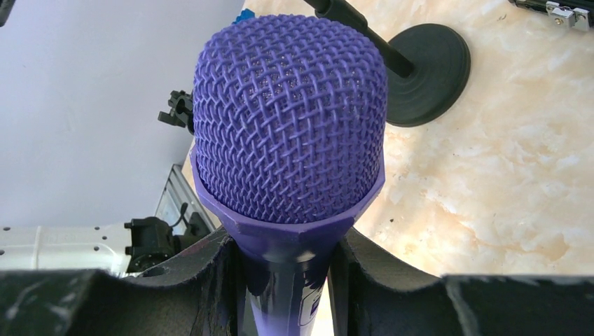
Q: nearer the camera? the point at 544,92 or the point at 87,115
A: point at 544,92
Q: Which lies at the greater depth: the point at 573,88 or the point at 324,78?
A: point at 573,88
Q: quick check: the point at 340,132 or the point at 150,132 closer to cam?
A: point at 340,132
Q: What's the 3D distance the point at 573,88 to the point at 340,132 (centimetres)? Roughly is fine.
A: 27
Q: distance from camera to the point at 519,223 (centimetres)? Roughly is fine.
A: 24
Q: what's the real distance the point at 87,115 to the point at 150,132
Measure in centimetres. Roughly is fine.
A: 13
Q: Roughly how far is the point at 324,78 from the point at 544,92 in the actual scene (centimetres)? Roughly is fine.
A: 27
